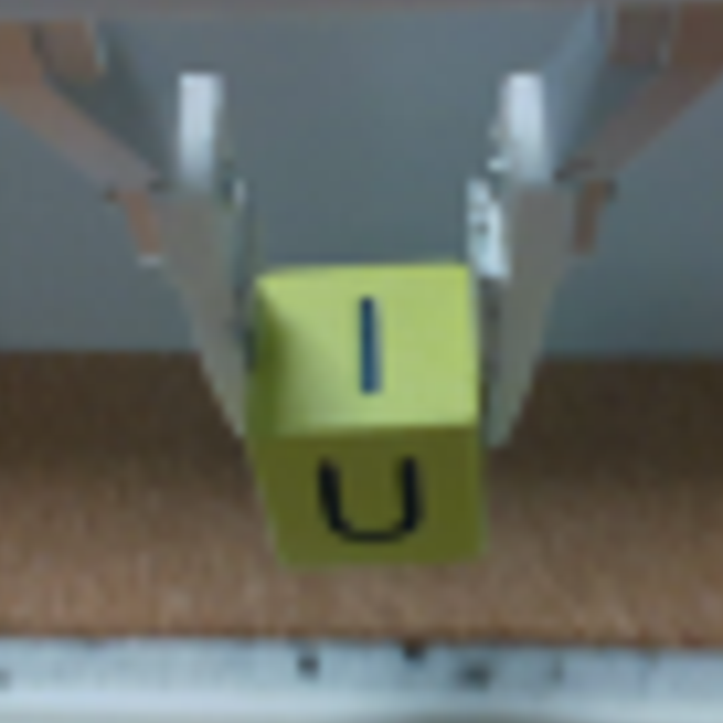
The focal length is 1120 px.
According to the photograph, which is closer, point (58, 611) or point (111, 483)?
point (58, 611)

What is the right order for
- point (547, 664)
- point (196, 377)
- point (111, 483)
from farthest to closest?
point (196, 377), point (111, 483), point (547, 664)

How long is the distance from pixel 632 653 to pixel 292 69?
35.6cm

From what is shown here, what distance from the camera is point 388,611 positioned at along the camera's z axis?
24.3 cm

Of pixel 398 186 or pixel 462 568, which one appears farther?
pixel 398 186

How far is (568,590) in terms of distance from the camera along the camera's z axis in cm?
25.2

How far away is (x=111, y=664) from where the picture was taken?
0.781 ft

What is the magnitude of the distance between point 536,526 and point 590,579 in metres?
0.04

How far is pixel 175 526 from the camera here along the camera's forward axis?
0.974 ft

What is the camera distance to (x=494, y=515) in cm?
30.0

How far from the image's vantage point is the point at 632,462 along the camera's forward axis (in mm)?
348

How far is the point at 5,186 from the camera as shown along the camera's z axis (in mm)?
532

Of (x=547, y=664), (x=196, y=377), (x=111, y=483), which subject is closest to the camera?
(x=547, y=664)

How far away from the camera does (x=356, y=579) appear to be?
0.26 metres

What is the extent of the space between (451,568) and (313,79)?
0.31m

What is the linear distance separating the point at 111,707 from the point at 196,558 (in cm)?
4.9

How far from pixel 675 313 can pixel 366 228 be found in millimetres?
148

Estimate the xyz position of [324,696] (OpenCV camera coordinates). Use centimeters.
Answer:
(-0.8, 7.0, 23.2)

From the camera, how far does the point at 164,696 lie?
23.5 cm

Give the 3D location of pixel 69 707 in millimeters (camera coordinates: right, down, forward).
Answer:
(-60, 71, 233)

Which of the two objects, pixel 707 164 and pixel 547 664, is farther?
pixel 707 164

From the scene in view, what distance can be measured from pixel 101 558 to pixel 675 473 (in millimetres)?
171

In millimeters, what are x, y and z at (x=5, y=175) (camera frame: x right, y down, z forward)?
(-165, -87, 532)
